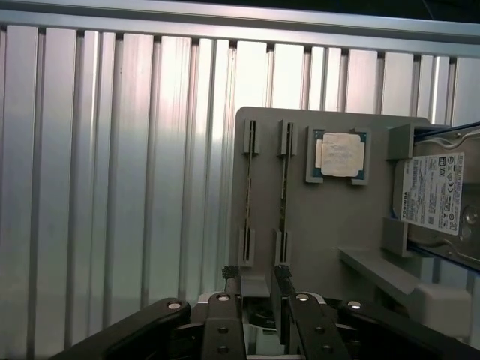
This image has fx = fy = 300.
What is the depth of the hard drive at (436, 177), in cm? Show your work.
True size ≈ 10.7 cm
Endpoints: (436, 130), (436, 255)
Size in pixels = 255 - 130 = 125 px
Depth = focal length × true size / size in pixels = 300 × 10.7 / 125 = 25.7 cm
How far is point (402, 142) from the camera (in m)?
0.28
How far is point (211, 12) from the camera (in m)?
0.31
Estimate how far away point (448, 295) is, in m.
0.18
